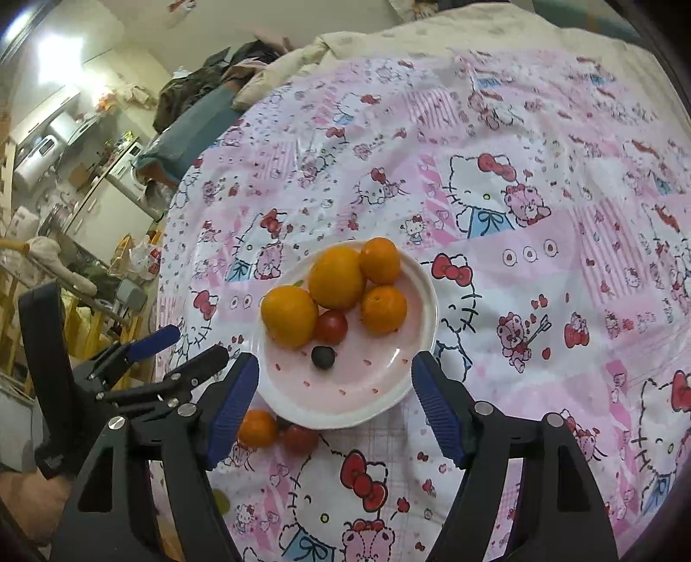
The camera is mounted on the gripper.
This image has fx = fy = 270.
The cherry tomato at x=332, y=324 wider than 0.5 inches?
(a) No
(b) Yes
b
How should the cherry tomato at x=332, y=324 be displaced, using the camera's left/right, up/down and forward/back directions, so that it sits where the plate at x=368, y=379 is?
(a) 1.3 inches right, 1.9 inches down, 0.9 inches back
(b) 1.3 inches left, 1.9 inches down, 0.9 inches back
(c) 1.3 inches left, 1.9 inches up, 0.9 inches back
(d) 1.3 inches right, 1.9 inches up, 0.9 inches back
a
